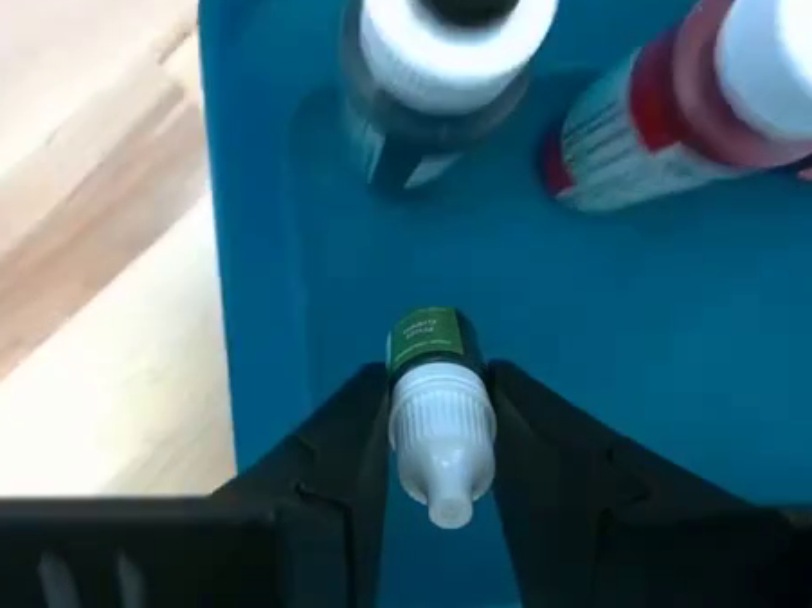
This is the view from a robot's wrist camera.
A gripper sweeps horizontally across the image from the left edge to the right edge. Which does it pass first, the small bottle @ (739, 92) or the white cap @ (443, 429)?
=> the white cap
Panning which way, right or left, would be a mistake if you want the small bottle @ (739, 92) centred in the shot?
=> left
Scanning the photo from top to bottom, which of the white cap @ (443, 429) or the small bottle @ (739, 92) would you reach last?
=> the white cap
